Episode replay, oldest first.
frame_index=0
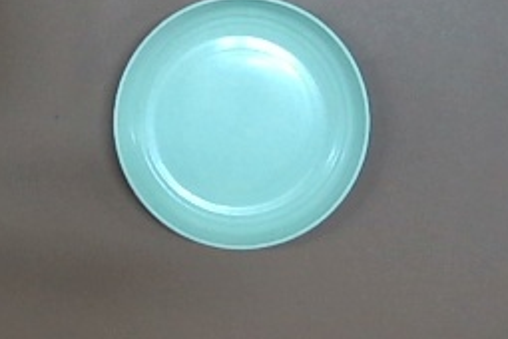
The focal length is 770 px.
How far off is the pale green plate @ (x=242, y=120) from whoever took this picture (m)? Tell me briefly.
About 0.614 m.
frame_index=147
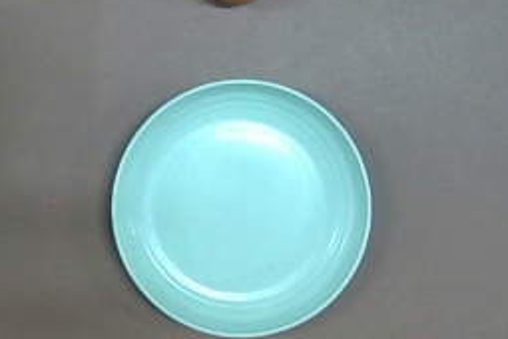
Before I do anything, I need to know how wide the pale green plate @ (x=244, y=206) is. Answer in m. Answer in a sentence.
I'd put it at 0.199 m.
